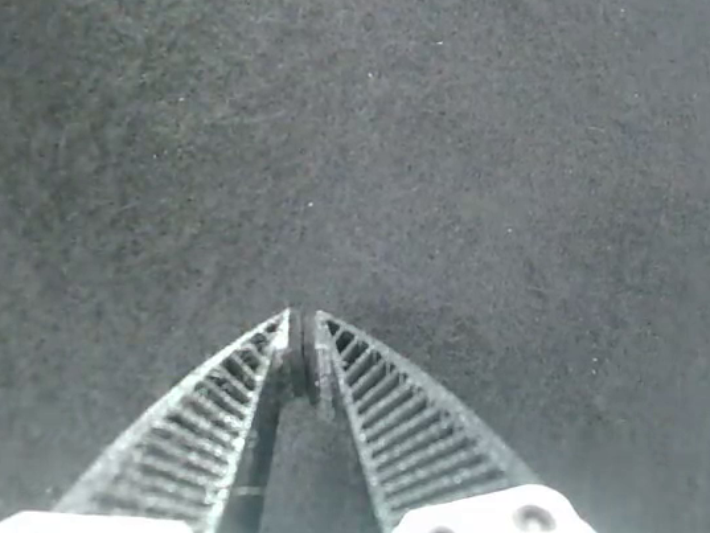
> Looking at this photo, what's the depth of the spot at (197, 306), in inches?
5.9 in from the camera.
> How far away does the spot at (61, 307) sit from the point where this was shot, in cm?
14.4 cm, roughly.
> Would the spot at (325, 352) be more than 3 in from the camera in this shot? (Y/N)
Y.
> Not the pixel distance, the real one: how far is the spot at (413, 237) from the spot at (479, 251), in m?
~0.019 m
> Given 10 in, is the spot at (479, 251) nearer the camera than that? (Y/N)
Y.
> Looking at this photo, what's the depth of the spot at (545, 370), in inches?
About 6.5 in.
